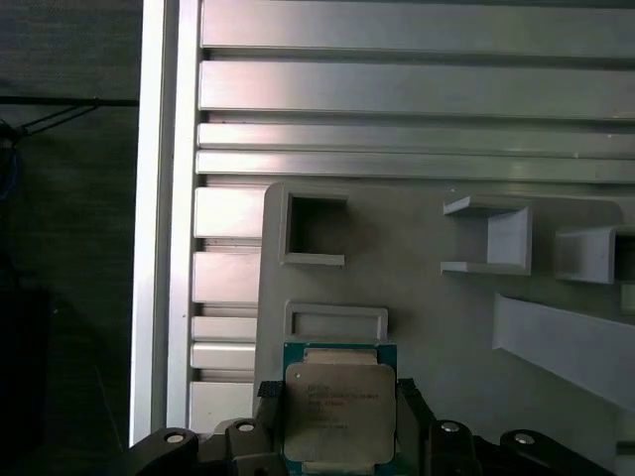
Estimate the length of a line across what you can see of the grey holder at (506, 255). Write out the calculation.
Real span ~ 3.8 cm
Opposite edges: (485, 273), (489, 198)
Span in pixels = sqrt((489 - 485)**2 + (273 - 198)**2) = 75 px
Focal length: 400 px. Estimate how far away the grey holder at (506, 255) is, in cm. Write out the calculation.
Depth = focal length * real span / span in pixels = 400 * 3.8 / 75 = 20.3 cm
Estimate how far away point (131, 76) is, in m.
1.113
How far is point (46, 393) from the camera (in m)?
1.075
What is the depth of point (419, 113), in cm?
24.4
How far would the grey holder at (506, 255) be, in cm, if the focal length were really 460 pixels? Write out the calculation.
Depth = focal length * real span / span in pixels = 460 * 3.8 / 75 = 23.3 cm
